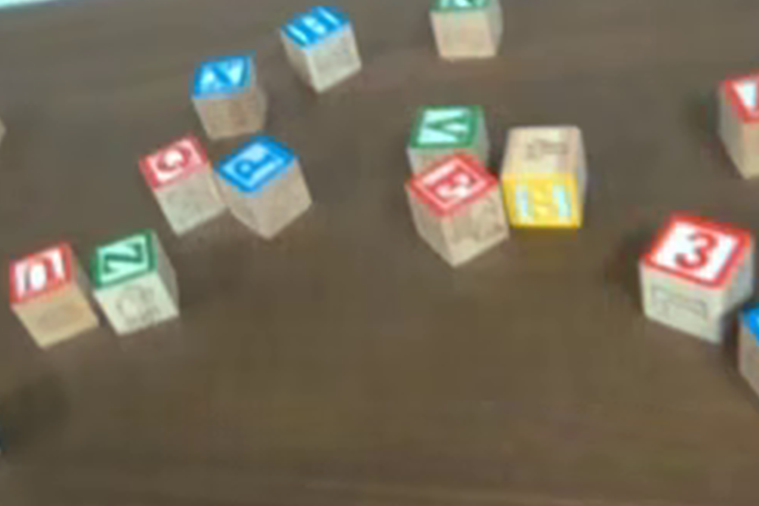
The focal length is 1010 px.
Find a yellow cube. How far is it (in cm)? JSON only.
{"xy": [541, 171], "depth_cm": 41.6}
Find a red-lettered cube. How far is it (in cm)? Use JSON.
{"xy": [452, 192], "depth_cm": 42.0}
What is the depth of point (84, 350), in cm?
45.5
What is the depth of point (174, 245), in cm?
49.3
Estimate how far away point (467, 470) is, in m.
0.358
